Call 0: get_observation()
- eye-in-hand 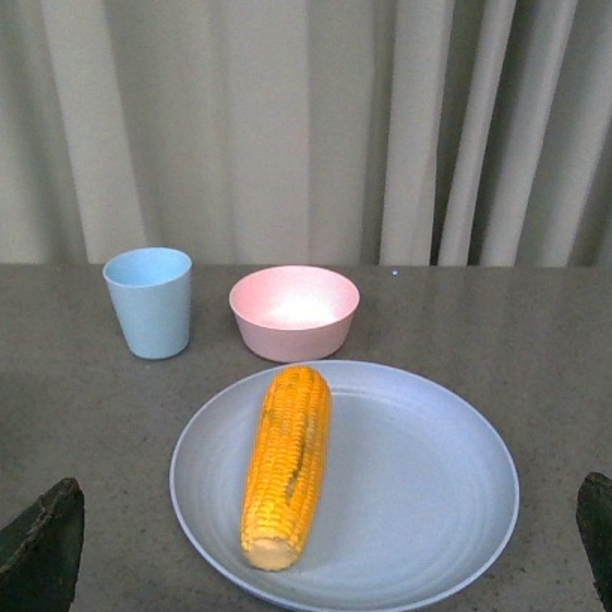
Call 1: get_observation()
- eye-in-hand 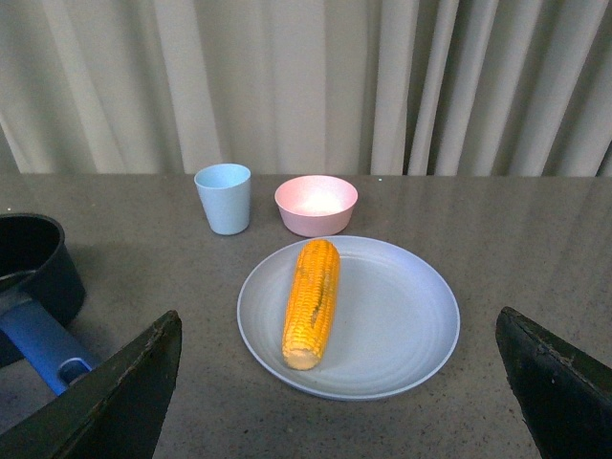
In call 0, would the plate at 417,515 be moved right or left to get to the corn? Left
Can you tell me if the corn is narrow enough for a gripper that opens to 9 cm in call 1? Yes
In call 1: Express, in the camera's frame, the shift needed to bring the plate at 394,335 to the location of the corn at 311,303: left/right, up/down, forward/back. Left 8.5 cm; up 3.7 cm; back 2.2 cm
